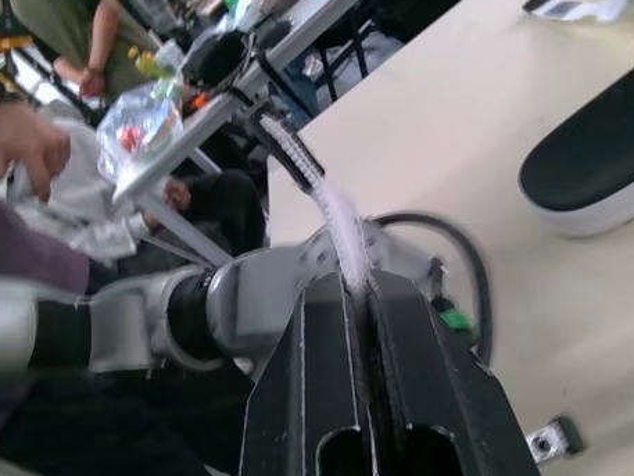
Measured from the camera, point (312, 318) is 0.078 meters away.
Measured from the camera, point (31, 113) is 0.747 meters away.
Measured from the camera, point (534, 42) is 0.475 meters away.
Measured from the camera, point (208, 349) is 0.312 meters away.
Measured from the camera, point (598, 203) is 0.289 meters away.
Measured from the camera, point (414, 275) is 0.248 meters away.
